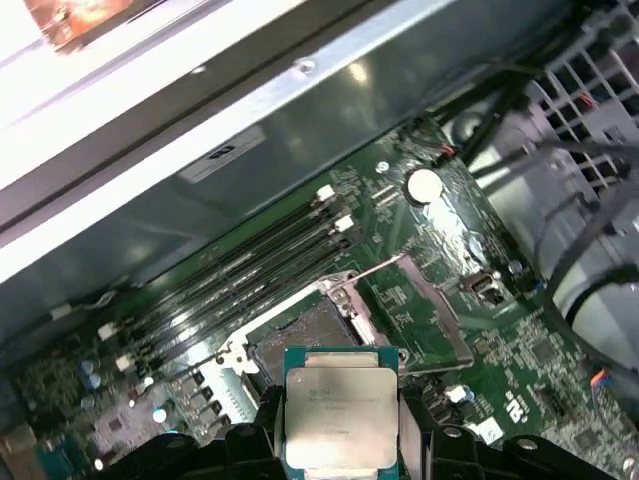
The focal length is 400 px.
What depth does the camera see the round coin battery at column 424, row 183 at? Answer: 24 cm
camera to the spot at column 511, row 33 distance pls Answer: 20 cm
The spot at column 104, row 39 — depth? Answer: 26 cm
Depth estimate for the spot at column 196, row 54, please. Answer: 26 cm
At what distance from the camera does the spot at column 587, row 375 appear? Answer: 24 cm
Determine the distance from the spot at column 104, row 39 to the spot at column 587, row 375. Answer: 38 cm
